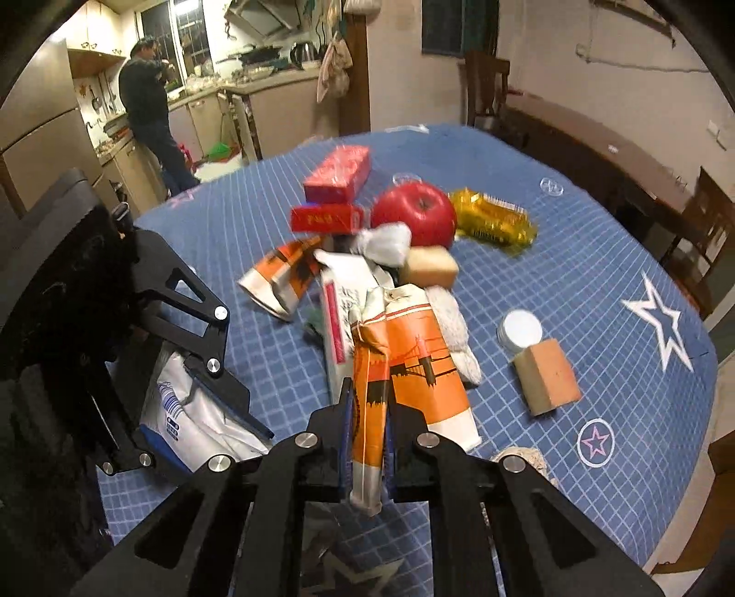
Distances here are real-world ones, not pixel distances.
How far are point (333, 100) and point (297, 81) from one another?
26.0 cm

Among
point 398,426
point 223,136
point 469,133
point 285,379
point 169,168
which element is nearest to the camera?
point 398,426

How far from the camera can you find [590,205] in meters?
0.349

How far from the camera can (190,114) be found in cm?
181.9

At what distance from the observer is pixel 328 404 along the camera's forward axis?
18.9 cm

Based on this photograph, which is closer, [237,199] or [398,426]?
[398,426]

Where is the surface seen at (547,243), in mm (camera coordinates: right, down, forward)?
(213, -84, 285)

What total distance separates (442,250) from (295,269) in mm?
118

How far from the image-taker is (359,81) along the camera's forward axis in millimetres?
1074

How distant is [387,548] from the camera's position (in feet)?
0.426

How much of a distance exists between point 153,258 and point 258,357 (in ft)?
0.381

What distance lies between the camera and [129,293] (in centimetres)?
10.7

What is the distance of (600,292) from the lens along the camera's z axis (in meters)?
0.241

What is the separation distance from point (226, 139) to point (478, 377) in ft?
10.409

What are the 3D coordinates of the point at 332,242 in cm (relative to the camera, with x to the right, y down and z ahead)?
(-3.1, -5.7, 22.1)

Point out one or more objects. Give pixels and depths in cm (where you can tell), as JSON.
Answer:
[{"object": "tan block", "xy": [549, 377], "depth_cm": 16.6}, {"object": "white star", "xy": [657, 322]}, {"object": "orange wrapper", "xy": [404, 368]}]

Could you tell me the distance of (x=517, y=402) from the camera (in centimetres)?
18.3

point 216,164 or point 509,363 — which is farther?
point 216,164
